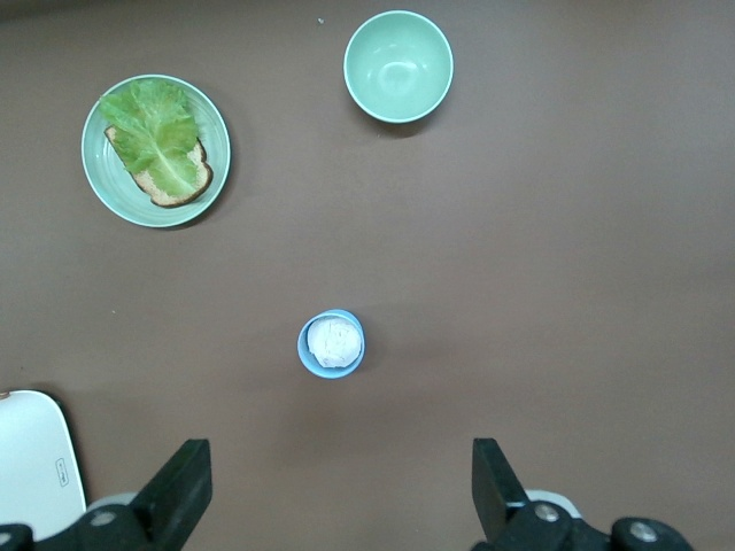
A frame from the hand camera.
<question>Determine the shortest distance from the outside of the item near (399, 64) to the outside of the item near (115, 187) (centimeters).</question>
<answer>17</answer>
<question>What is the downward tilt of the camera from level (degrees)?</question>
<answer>85</answer>
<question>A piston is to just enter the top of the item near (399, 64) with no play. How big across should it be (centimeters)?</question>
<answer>12</answer>
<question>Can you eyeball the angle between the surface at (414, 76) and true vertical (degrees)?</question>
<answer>77</answer>
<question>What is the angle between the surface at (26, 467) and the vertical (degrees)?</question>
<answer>1</answer>
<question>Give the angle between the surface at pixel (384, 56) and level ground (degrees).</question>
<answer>19</answer>
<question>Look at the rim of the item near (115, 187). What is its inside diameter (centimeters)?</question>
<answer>19</answer>
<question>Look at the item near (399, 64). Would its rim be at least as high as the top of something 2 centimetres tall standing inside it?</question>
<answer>yes</answer>
